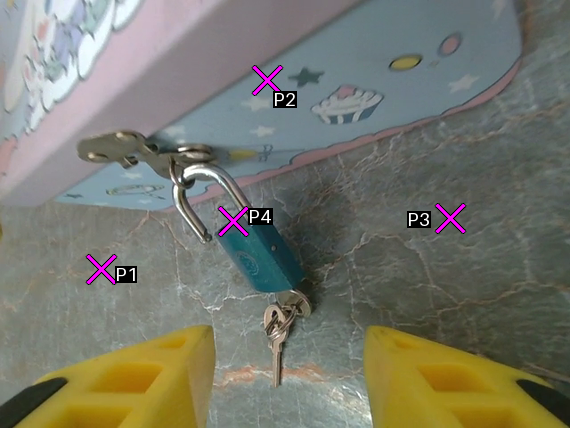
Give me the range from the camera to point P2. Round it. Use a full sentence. In this image, the depth of point P2 is roughly 7 cm.
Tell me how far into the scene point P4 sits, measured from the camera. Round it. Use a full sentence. The estimated depth of point P4 from the camera is 12 cm.
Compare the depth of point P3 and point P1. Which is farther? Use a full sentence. When point P3 and point P1 are compared by camera distance, the farther is point P1.
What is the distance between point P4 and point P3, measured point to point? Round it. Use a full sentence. The vector from point P4 to point P3 has a length of 7 cm.
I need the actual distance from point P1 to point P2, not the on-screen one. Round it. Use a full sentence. Going straight from point P1 to point P2 covers 21 cm.
